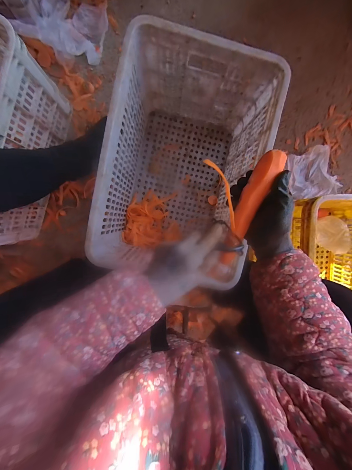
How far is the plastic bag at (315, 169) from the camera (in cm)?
68.7
